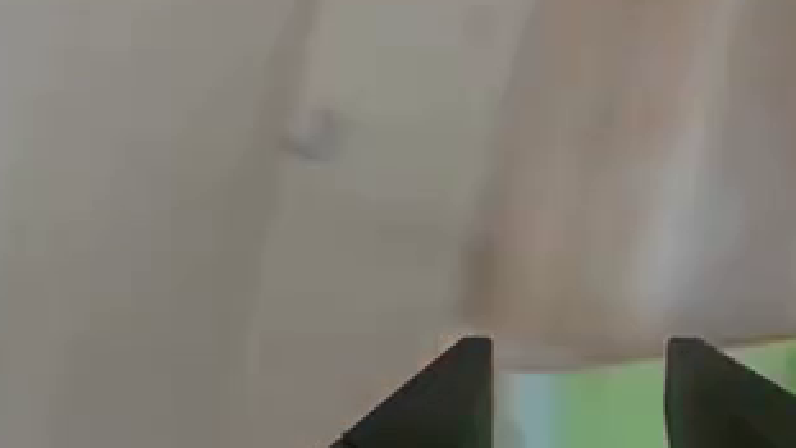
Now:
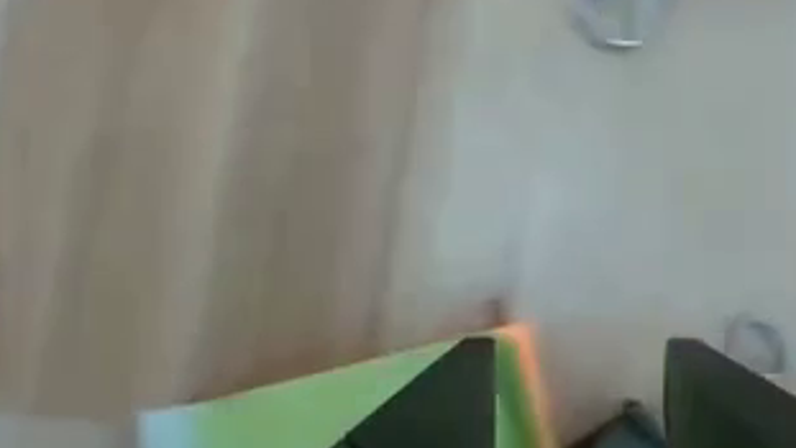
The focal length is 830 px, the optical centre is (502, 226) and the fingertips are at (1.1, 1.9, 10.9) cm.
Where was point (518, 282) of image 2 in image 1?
out of view
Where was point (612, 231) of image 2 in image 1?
out of view
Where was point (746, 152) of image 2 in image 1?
out of view
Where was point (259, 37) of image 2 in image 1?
[738, 27]
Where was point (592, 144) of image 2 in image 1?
out of view
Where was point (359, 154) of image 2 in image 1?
out of view
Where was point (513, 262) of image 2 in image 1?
out of view
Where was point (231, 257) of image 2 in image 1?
[705, 226]
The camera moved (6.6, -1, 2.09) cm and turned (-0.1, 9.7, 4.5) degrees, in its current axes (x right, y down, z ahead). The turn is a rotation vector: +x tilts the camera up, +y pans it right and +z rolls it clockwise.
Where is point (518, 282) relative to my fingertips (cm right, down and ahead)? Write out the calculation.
Match in image 1: out of view, so can't triangulate
Depth by eye: about 17.5 cm
Right of the camera = (x - centre x) * depth / focal length = (518 - 502) * 17.5 / 830 = 0.3 cm
Down from the camera = (y - centre y) * depth / focal length = (282 - 226) * 17.5 / 830 = 1.2 cm
Offset = (right, down, depth) - fingertips = (0.3, 1.2, 17.5) - (1.1, 1.9, 10.9) = (-0.8, -0.7, 6.6) cm
Between the fingers? no
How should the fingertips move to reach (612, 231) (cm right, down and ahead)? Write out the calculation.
Match in image 1: out of view, so can't triangulate
Depth by eye: about 18.0 cm
Right of the camera = (x - centre x) * depth / focal length = (612 - 502) * 18.0 / 830 = 2.4 cm
Down from the camera = (y - centre y) * depth / focal length = (231 - 226) * 18.0 / 830 = 0.1 cm
Offset = (right, down, depth) - fingertips = (2.4, 0.1, 18.0) - (1.1, 1.9, 10.9) = (1.3, -1.8, 7.1) cm
Between the fingers? no
